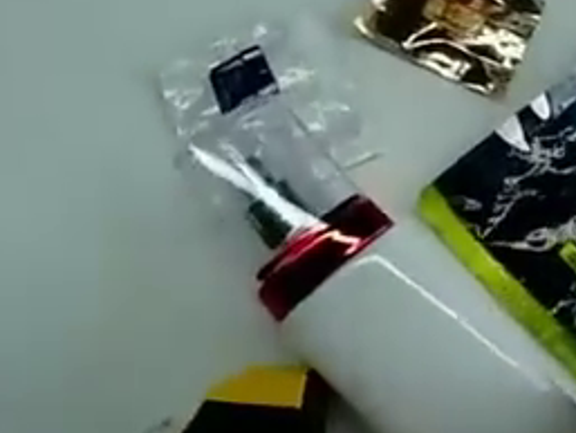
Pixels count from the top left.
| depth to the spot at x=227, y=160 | 15.6 cm |
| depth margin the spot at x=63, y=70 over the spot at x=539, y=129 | 3.0 cm |
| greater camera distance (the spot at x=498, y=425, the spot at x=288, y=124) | the spot at x=288, y=124 |
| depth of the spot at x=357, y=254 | 10.5 cm |
